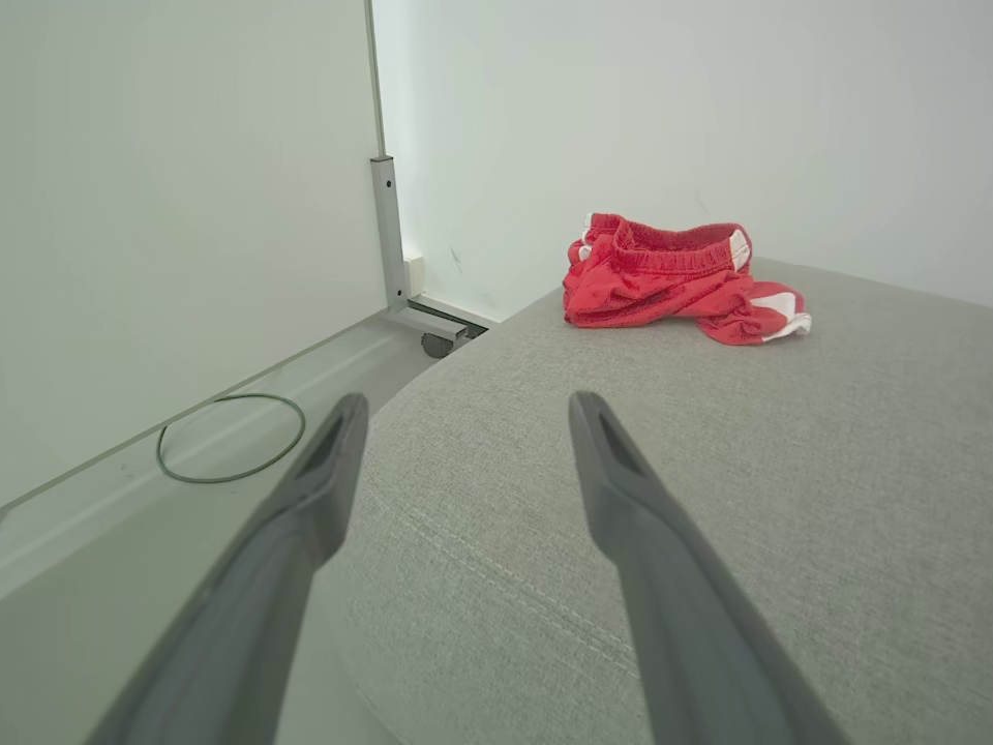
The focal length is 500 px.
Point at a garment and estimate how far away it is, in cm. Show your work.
Location: (674, 282)
Edge pixels: (569, 271), (791, 289)
Size in the image = √((791 − 569)² + (289 − 271)²) = 223 px
True size ≈ 17.9 cm
Distance from the camera = focal length × true size ÷ size in the image = 500 × 17.9 ÷ 223 = 40.1 cm
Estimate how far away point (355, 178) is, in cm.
88.0
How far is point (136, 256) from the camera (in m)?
0.650
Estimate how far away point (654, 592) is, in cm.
6.9
